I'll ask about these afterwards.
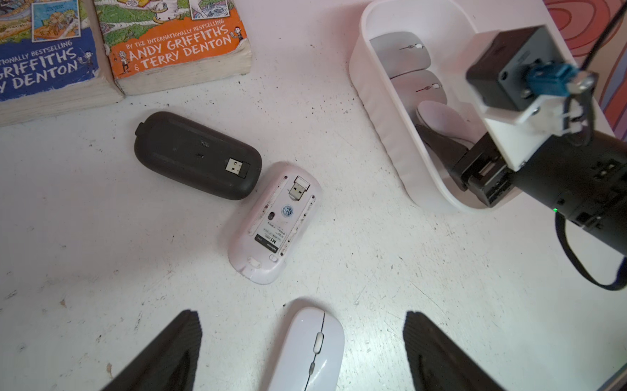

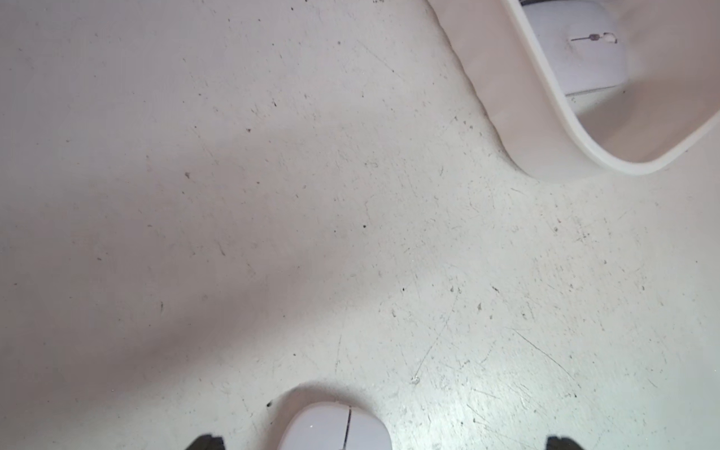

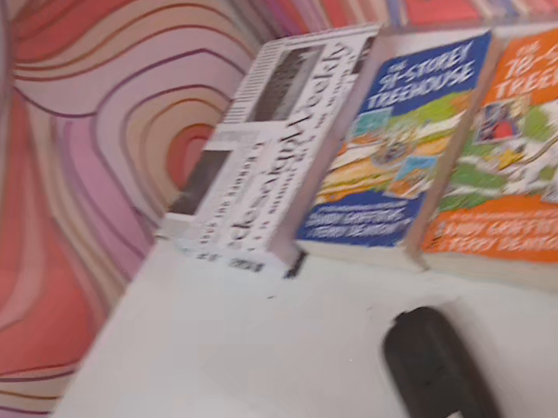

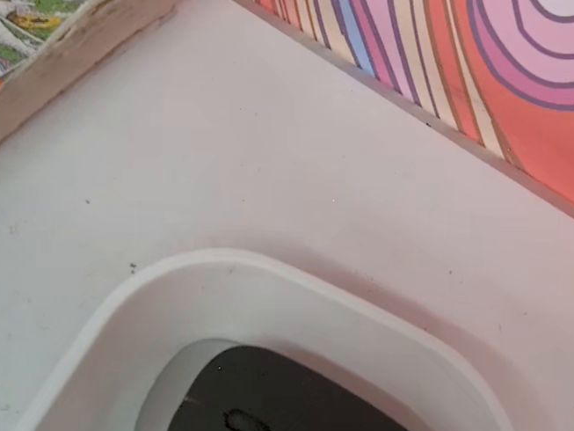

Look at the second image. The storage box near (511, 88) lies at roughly 7.9 inches from the camera.
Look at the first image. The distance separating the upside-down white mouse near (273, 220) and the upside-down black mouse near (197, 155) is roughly 3.5 inches.
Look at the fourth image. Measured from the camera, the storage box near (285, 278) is 9.6 inches away.
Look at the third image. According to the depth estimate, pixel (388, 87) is 20.2 inches from the camera.
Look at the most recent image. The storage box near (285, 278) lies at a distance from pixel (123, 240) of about 4.1 inches.
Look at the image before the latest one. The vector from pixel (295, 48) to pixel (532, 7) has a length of 10.1 inches.
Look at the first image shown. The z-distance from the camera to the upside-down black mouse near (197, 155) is 8.5 inches.
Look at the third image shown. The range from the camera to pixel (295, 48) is 24.9 inches.
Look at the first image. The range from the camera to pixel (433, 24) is 13.1 inches.
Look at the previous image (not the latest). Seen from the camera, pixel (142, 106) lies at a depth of 28.5 inches.
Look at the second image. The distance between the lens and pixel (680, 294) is 10.1 inches.
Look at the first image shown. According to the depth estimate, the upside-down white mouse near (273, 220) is 8.8 inches from the camera.
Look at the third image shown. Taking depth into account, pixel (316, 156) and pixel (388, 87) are 3.7 inches apart.
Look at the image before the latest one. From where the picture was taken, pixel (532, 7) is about 20.0 inches away.
